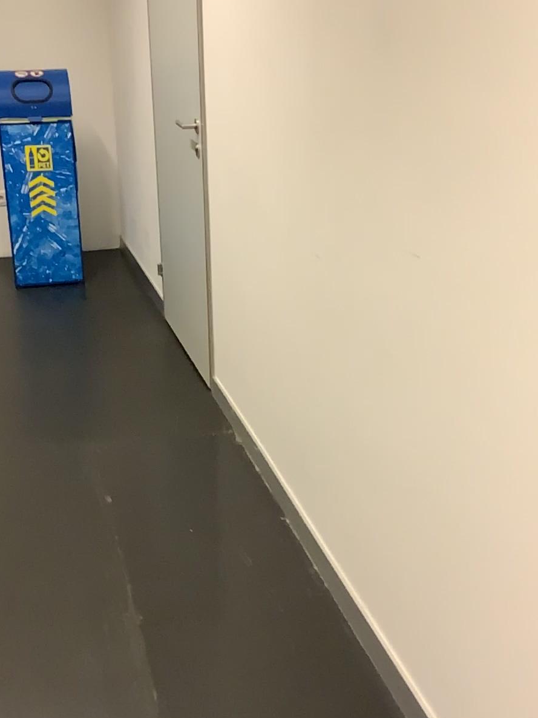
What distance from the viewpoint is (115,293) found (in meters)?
4.88

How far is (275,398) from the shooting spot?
2.84 metres

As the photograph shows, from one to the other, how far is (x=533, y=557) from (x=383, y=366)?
60 cm

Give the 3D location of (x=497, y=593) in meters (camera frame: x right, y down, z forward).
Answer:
(0.38, 0.39, 1.63)

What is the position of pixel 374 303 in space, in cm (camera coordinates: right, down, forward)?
(22, -12, 201)

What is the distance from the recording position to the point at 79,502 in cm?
293

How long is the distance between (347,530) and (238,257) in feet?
3.45

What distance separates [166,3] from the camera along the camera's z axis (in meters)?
3.69

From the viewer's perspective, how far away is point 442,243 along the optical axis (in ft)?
5.49

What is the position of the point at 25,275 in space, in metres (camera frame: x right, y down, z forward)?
(-1.25, -0.43, 4.88)

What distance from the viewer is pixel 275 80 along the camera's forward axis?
2486 mm

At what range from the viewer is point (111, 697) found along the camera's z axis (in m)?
2.13

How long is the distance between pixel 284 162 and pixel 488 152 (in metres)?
1.08

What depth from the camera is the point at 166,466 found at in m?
3.16

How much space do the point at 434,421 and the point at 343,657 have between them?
75 centimetres

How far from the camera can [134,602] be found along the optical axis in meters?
2.46

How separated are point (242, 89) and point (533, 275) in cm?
159
